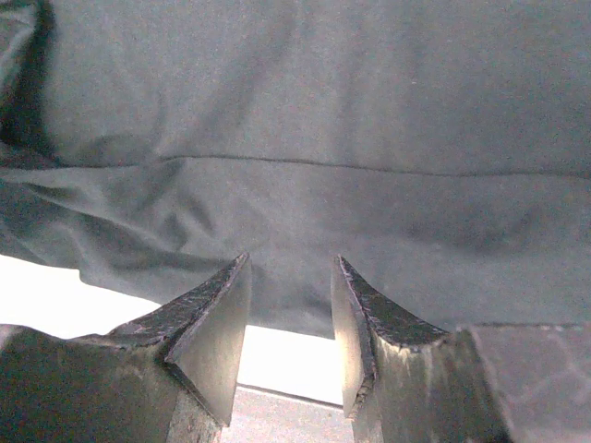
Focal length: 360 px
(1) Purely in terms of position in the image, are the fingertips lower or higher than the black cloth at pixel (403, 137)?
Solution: The fingertips are lower in the image.
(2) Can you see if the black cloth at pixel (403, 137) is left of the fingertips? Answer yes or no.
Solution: no
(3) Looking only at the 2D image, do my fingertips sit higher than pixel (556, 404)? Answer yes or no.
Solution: Yes.
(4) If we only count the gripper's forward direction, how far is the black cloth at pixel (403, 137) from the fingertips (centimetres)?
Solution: That'd be 6.9 centimetres.
